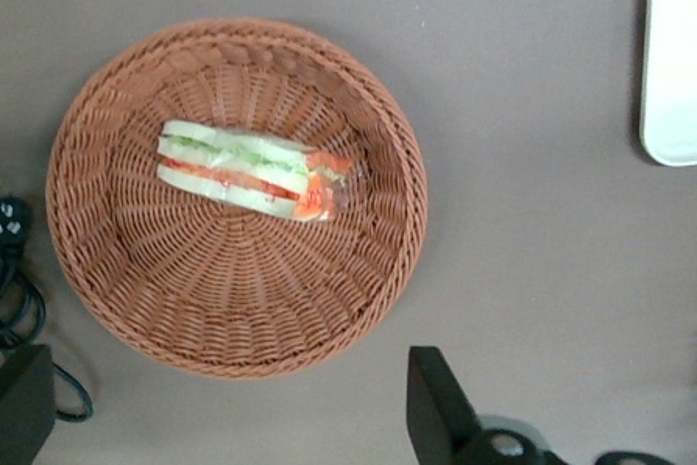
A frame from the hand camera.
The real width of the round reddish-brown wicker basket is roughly 29.2 centimetres.
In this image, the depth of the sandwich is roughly 41.6 centimetres.
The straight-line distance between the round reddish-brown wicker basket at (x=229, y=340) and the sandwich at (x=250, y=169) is 18.7 centimetres.
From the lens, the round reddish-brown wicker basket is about 52.5 centimetres away.
